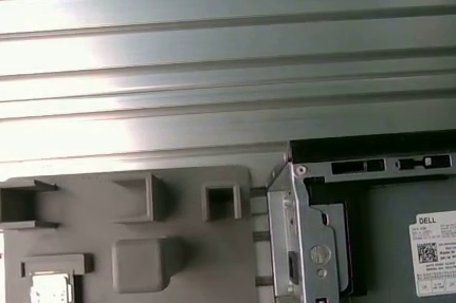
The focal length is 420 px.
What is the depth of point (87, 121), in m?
0.380
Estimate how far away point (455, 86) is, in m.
0.386
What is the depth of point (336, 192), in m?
0.208
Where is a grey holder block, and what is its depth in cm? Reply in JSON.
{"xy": [146, 264], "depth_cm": 22.8}
